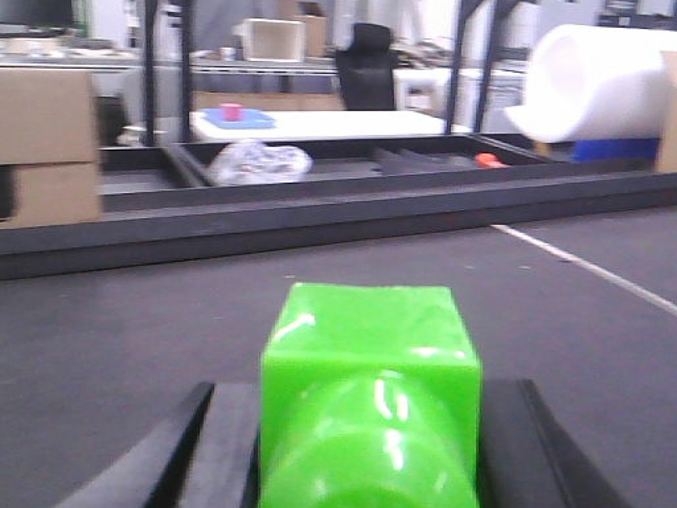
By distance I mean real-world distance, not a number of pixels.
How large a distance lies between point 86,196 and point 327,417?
3.155 ft

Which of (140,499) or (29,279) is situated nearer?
(140,499)

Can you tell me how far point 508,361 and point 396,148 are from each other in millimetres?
1343

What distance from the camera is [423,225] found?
1254 millimetres

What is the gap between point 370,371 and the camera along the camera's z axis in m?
0.103

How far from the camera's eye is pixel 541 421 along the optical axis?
11.2cm

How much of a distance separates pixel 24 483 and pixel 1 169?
0.525 meters

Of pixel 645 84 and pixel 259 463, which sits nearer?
pixel 259 463

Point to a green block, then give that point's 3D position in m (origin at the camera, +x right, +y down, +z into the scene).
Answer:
[372,341], at (0.006, 0.015, 0.109)

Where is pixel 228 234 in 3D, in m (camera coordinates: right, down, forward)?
(-0.173, -0.030, 1.028)

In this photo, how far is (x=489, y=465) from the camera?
0.099 meters

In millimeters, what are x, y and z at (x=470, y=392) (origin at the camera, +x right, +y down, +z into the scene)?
(21, 22, 103)

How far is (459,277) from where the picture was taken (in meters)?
1.055

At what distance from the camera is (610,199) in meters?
1.461

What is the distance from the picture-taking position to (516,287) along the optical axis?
1025mm

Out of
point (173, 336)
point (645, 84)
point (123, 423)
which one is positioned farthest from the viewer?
point (645, 84)

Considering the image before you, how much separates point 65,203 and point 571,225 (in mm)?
958

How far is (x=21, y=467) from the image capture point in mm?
593
